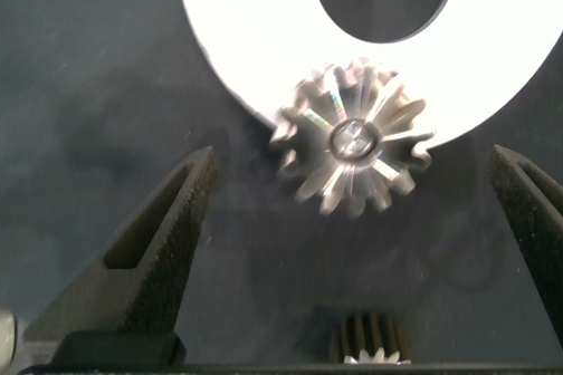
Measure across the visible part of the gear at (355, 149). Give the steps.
True size ≈ 4.4 cm
Edge pixels: (332, 65), (369, 199)
Size in pixels = √((369 − 332)² + (199 − 65)²) = 139 px
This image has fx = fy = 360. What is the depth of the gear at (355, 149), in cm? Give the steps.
Distance from the camera = focal length × true size ÷ size in pixels = 360 × 4.4 ÷ 139 = 11.4 cm
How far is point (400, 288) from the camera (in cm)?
18.5
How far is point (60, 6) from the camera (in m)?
0.133
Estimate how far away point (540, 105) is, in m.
0.148
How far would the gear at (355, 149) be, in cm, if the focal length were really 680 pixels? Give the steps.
Distance from the camera = focal length × true size ÷ size in pixels = 680 × 4.4 ÷ 139 = 21.5 cm
